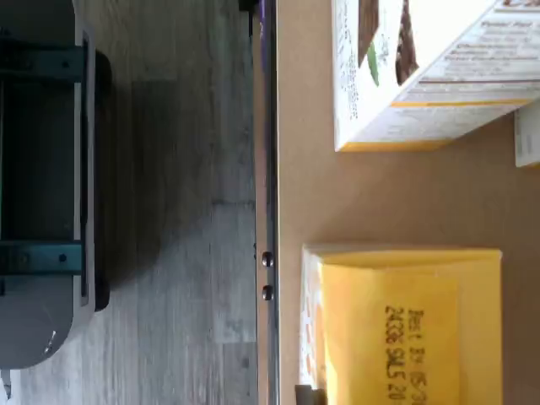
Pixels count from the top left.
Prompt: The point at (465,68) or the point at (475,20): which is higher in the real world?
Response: the point at (475,20)

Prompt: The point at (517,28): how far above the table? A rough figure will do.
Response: approx. 6 inches

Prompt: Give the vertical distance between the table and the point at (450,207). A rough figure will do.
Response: approx. 0 inches

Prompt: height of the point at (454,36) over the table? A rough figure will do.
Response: approx. 6 inches

